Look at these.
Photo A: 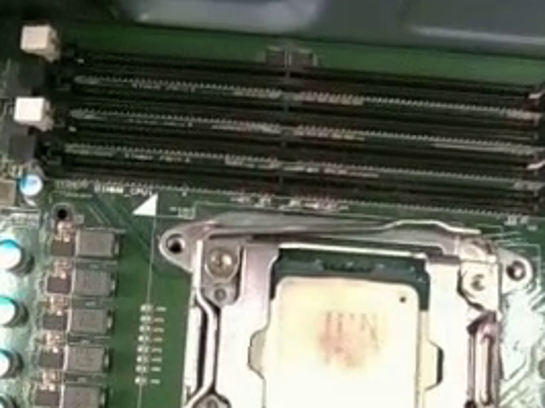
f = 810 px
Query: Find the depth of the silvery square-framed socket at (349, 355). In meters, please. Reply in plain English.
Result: I'd say 0.213 meters.
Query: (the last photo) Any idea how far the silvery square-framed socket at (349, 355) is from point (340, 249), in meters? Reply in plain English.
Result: Roughly 0.029 meters in a straight line.
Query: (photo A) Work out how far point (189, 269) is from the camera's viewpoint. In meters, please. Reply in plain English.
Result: Looks like 0.220 meters.
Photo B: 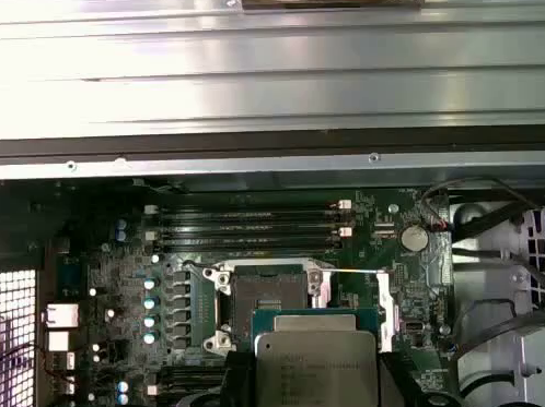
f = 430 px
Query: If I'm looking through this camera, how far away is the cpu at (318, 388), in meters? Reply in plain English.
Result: It's about 0.153 meters away.
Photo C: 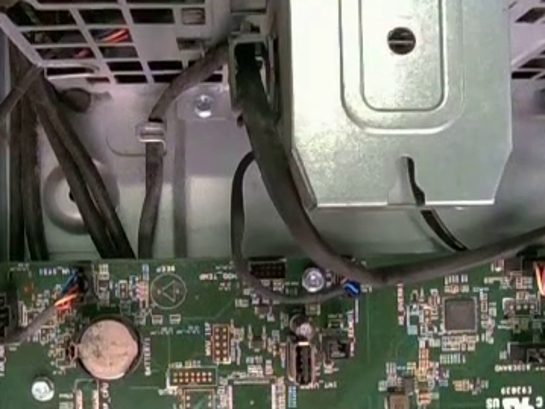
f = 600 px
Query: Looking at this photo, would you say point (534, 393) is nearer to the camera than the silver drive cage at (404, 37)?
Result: No
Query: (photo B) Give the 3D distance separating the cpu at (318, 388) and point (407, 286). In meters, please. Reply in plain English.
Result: I get 0.200 meters.
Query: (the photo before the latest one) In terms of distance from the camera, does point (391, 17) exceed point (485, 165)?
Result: Yes
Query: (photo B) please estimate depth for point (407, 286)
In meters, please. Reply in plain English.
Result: Approximately 0.332 meters.
